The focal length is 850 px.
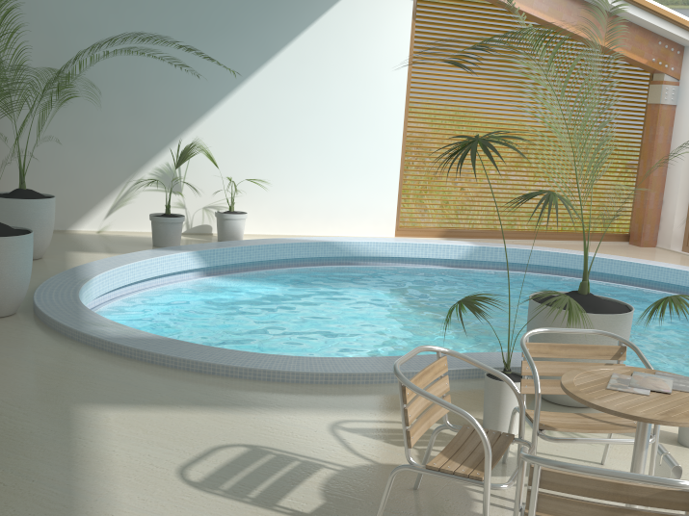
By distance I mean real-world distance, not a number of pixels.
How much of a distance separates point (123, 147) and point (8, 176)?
55.3 inches

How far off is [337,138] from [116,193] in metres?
3.01

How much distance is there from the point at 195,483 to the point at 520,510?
5.21ft

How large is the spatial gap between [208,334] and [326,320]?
128 centimetres

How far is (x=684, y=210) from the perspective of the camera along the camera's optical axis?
12919mm

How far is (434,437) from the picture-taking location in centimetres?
393

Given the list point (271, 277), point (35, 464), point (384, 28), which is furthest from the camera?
point (384, 28)

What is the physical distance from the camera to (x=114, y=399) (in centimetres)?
497

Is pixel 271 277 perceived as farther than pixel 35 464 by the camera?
Yes

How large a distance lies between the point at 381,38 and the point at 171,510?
904cm

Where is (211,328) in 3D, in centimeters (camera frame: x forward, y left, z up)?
(767, 119, -64)

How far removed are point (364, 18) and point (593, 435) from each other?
26.1ft

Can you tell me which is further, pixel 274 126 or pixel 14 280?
pixel 274 126

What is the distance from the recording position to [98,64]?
10.6 metres

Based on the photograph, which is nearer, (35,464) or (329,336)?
(35,464)

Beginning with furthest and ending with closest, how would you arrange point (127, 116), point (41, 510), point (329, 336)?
point (127, 116) > point (329, 336) > point (41, 510)

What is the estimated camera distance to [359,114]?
38.5 feet

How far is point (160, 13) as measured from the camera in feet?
35.2

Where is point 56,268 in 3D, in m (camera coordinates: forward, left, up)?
(8.59, 2.86, -0.10)

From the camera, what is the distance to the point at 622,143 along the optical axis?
59.2 ft

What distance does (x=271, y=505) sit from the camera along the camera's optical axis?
376 cm

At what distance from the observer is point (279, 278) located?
10.1 m

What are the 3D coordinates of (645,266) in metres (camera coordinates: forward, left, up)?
(11.03, -3.92, -0.11)
